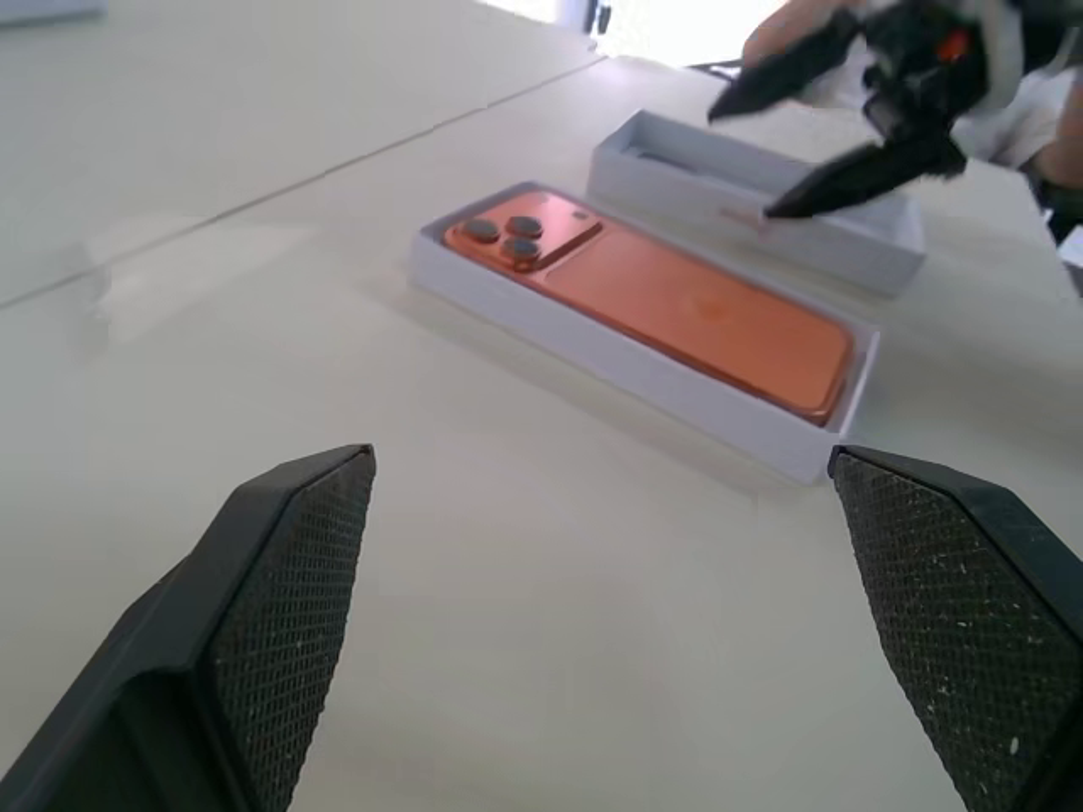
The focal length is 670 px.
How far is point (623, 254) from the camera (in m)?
0.277
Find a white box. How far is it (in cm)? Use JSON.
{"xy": [660, 168], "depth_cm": 36.2}
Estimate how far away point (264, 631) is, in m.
0.065
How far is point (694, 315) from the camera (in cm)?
25.1
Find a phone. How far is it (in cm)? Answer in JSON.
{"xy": [735, 330], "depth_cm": 24.8}
